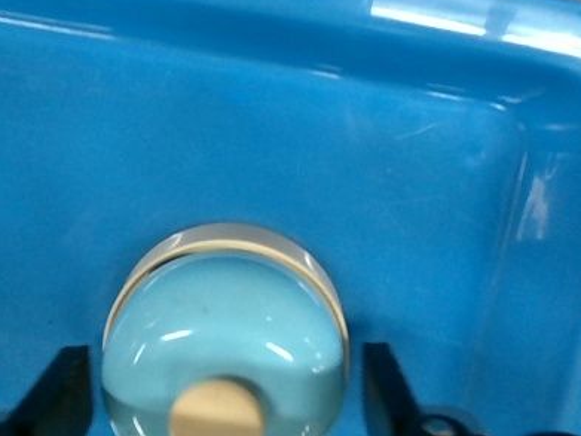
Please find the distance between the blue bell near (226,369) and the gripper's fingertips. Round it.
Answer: The fingertips are 5 centimeters from the blue bell near (226,369).
